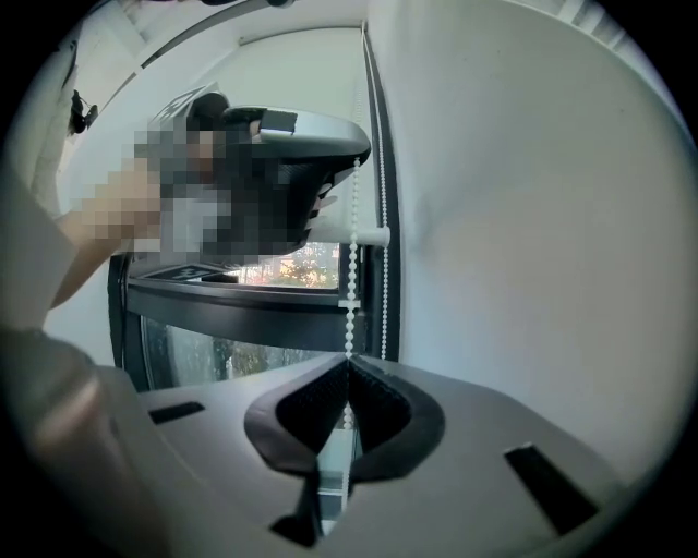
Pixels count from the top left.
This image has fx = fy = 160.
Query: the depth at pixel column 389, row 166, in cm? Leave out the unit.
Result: 22.0
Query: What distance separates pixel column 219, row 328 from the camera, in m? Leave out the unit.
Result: 0.244
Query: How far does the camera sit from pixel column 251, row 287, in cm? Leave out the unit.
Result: 26.0
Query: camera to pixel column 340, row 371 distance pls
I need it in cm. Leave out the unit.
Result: 9.1
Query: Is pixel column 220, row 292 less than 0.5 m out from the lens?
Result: Yes
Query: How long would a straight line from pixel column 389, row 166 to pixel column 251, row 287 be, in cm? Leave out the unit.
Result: 29.9
